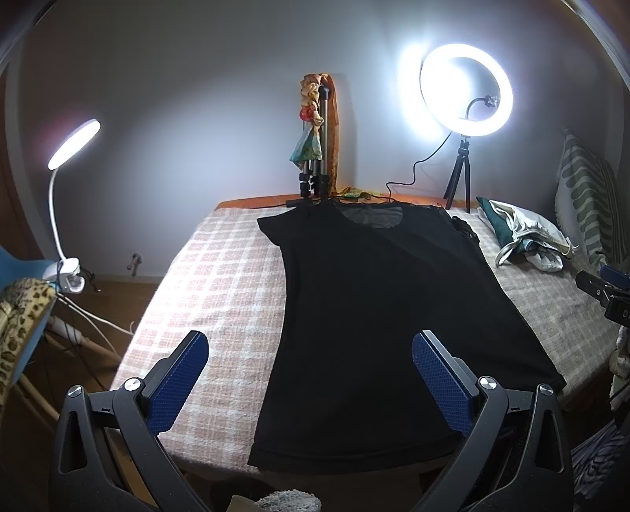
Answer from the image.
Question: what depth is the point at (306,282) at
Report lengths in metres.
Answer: Roughly 0.366 metres.

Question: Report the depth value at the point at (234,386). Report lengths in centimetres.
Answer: Roughly 24.0 centimetres.

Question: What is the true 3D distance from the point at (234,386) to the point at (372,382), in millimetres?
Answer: Roughly 158 millimetres.

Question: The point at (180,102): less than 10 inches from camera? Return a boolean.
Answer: False

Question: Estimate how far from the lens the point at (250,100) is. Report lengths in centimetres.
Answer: Roughly 50.8 centimetres.

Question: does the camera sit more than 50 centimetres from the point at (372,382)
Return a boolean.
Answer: False

